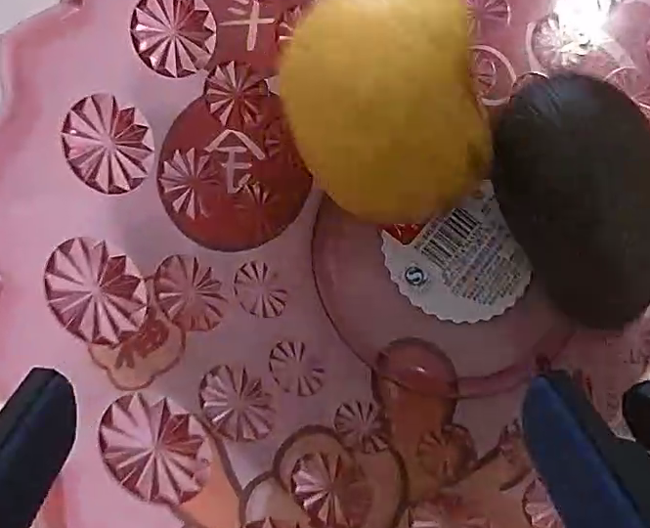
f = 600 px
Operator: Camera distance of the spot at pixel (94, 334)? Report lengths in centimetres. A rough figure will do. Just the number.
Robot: 14
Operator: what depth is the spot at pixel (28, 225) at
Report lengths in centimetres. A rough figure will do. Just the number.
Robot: 14
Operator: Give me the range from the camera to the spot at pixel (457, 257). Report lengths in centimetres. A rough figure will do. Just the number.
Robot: 20
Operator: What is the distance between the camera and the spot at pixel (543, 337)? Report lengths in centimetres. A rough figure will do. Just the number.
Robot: 19
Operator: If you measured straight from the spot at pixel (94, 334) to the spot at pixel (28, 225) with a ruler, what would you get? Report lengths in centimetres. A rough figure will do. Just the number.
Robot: 3
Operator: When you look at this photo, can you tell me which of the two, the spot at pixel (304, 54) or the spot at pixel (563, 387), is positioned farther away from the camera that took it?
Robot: spot at pixel (304, 54)
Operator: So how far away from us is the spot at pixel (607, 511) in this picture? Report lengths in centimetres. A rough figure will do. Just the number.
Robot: 8
